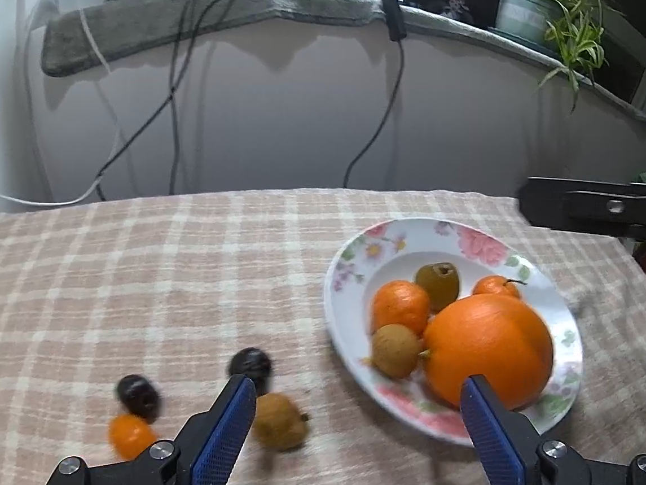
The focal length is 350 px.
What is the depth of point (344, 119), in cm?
43.0
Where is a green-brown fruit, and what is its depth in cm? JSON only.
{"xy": [439, 278], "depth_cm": 22.2}
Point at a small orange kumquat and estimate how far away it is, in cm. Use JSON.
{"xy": [131, 436], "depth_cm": 12.9}
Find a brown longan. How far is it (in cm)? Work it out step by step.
Position in the image: (395, 351)
Edges: (374, 332), (414, 369)
Size in pixels = sqrt((414 - 374)^2 + (369 - 332)^2) = 54 px
Real size ≈ 2.7 cm
Depth = focal length * real size / size in pixels = 350 * 2.7 / 54 = 17.5 cm
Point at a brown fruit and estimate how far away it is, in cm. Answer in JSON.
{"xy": [279, 422], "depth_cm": 14.9}
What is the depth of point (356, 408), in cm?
18.4
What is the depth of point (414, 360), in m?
0.170
